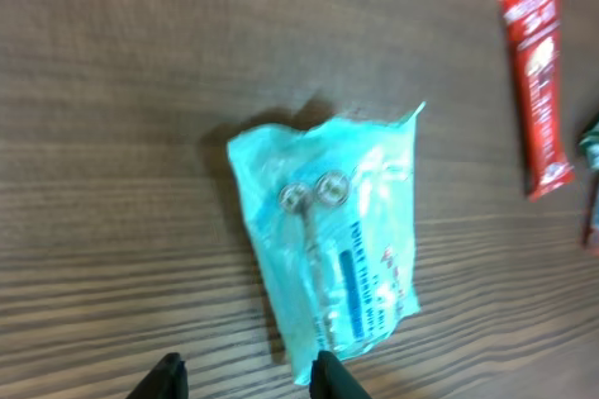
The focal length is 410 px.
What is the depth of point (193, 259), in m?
0.17
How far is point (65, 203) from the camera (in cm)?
14.4
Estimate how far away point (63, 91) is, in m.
0.13
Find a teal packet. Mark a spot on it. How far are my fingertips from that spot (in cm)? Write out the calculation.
Where the fingertips would meet: pixel (247, 374), depth ≈ 9.5 cm
Teal packet: pixel (324, 177), depth ≈ 16.5 cm
Forward = object depth - fingertip depth = 16.5 - 9.5 = 7.0 cm
Right of the fingertips ≈ 3.0 cm
Down from the fingertips ≈ -5.4 cm
Straight-line distance = sqrt(forward^2 + right^2 + down^2) = sqrt(7.0^2 + 3.0^2 + (-5.4)^2) = 9.3 cm
